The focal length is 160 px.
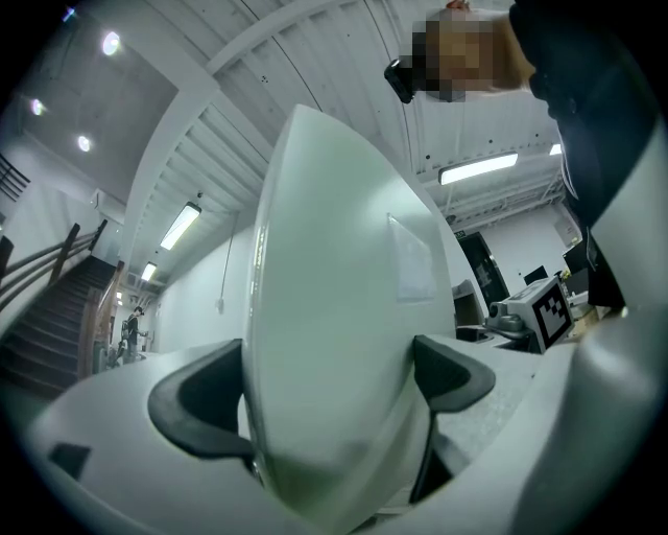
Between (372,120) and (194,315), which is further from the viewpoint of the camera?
(194,315)

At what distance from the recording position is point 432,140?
1469 mm

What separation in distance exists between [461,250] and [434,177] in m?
1.945

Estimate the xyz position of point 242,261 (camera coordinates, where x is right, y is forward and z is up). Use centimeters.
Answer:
(-96.6, 155.5, 4.3)

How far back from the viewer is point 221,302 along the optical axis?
4.903 feet

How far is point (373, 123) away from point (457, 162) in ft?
4.849

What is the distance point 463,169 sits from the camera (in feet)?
4.421

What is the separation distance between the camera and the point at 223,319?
1.416m

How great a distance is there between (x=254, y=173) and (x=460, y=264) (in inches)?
85.27

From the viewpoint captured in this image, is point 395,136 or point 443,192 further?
point 443,192

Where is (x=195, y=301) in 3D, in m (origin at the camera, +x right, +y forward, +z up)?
(-1.996, 1.840, -0.521)

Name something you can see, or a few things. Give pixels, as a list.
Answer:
- box [335,313]

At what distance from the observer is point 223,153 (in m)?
1.293

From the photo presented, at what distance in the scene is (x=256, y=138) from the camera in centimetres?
125.2

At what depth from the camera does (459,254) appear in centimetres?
71.7

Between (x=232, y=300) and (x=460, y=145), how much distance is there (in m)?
3.429

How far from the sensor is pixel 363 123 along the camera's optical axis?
130.0 centimetres

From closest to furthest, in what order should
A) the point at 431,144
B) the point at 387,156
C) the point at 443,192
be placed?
the point at 387,156 < the point at 431,144 < the point at 443,192
